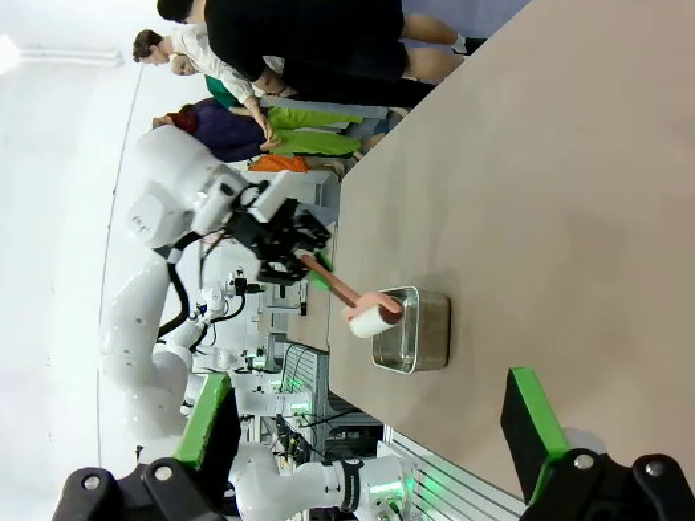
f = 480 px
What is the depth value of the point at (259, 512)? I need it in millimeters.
911 mm.

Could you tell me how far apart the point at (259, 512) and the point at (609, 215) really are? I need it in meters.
0.881 m.

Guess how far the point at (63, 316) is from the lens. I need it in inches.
166.1 in.

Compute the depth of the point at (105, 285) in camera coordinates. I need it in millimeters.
4412 mm.

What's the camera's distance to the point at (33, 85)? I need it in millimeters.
4281 mm.

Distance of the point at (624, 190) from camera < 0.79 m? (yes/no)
Yes.

